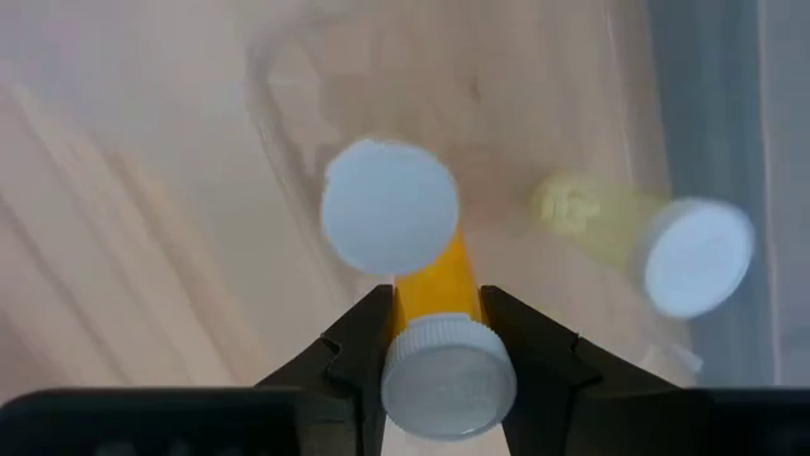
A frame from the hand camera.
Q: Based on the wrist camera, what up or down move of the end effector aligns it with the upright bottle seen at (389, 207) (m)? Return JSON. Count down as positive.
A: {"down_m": -0.032}
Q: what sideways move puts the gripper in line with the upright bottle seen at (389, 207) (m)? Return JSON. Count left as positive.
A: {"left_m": 0.013}
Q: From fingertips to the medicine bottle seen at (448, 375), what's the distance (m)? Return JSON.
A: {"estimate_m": 0.033}
